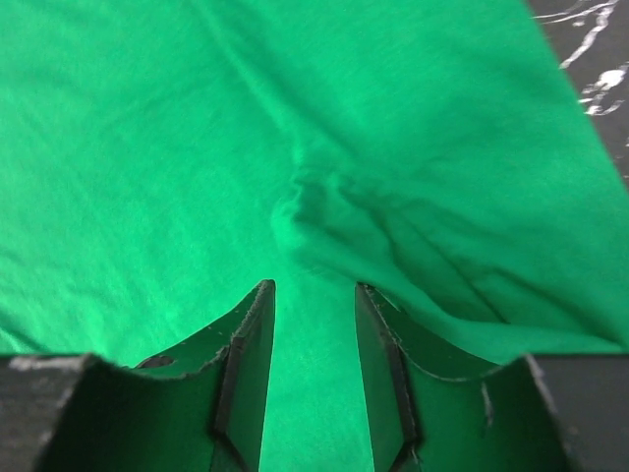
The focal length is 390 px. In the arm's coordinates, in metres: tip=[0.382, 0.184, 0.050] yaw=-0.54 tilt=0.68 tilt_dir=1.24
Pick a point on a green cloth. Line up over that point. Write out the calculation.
Green cloth: pixel (200, 149)
Going straight down, the gripper lands at: (325, 269)
Error right in the picture ~ -0.062 m
Error up in the picture ~ 0.055 m
Picture right, in the arm's axes = (cos(yaw), sin(yaw)) = (cos(-0.54), sin(-0.54)) = (0.858, -0.514)
Picture up, in the arm's axes = (-sin(yaw), cos(yaw)) = (0.514, 0.858)
Move = error right * picture right + error up * picture up = -0.062 * (0.858, -0.514) + 0.055 * (0.514, 0.858) = (-0.025, 0.079) m
New position = tip + move = (0.382, 0.184) + (-0.025, 0.079) = (0.357, 0.263) m
Distance to move = sqrt((-0.025)**2 + 0.079**2) = 0.083 m
Already lined up (within 0.02 m)? 0.083 >= 0.02, so no
